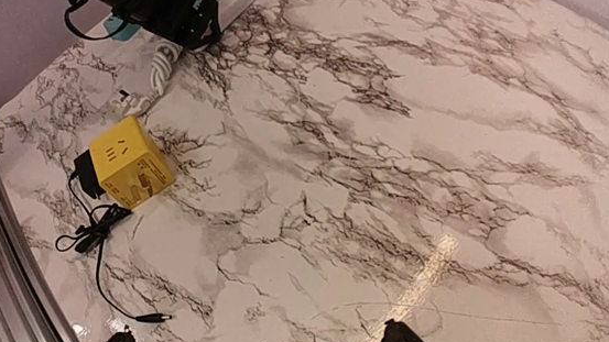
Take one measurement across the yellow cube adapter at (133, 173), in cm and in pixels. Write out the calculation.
Actual span ≈ 7.8 cm
Opposite edges: (106, 133), (150, 196)
Apparent span = √((150 - 106)² + (196 - 133)²) = 77 px
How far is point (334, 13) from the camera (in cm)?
46.7
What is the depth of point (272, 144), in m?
0.38
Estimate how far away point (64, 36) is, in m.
0.67
